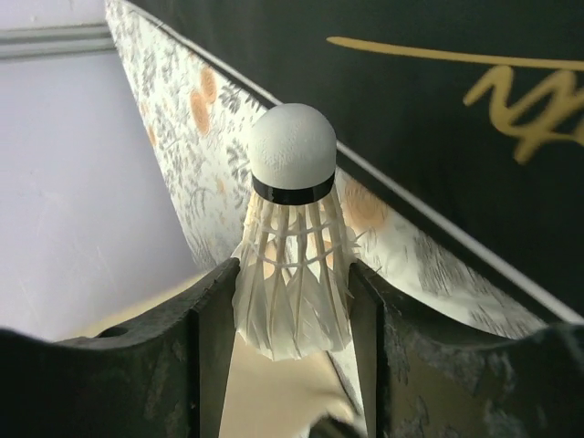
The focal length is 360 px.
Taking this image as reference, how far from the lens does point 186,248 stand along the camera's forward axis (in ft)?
1.909

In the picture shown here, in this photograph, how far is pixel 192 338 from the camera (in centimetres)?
8.2

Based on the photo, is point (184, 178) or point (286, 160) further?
point (184, 178)

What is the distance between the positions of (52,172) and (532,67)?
1.951 feet

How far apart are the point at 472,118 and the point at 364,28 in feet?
0.158

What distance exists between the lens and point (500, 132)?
0.092 m

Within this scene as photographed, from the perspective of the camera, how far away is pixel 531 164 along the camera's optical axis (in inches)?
3.45

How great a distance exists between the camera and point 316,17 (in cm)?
13.4

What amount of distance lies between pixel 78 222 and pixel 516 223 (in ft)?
1.872

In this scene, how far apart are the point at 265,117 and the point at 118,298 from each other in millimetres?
511

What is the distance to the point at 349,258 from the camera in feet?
0.441

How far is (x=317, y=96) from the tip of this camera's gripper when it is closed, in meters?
0.074

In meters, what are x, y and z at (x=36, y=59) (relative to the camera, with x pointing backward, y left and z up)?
(-0.517, 0.378, 0.238)

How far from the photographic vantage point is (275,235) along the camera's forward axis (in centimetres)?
12.5

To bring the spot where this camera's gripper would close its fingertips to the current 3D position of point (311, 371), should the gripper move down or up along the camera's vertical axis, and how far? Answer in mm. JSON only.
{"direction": "down", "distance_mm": 84}

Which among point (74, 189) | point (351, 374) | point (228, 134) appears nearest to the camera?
point (351, 374)

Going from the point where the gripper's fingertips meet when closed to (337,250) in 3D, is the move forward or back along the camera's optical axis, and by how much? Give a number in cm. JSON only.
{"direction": "back", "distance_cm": 2.0}

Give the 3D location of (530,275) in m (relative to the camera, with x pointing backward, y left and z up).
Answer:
(-0.097, -0.064, -0.014)

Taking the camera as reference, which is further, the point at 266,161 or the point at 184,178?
the point at 184,178

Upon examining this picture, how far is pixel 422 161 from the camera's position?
116mm

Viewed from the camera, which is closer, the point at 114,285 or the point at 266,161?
the point at 266,161

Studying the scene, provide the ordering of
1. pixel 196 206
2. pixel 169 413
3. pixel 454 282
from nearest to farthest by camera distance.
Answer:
pixel 169 413
pixel 454 282
pixel 196 206

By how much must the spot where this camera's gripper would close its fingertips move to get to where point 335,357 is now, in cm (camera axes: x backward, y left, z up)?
(-9.2, -2.9, -7.1)

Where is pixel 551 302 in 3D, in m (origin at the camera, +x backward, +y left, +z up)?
(-0.093, -0.068, -0.021)

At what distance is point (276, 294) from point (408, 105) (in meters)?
0.077

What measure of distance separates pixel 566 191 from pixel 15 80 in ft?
2.146

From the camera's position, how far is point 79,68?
542 millimetres
